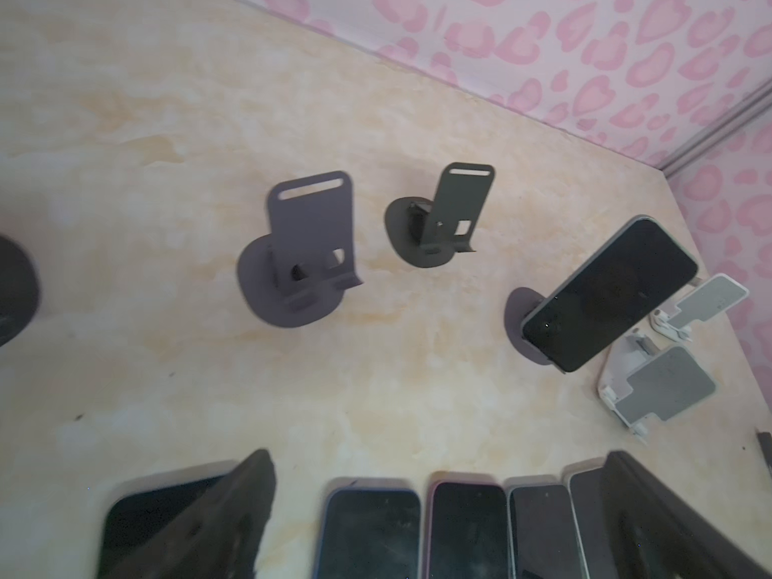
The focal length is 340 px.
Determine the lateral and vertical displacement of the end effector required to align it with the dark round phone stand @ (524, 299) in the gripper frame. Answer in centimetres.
right: 10.8 and down: 11.3
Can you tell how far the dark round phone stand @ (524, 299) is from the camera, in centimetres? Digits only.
39.9
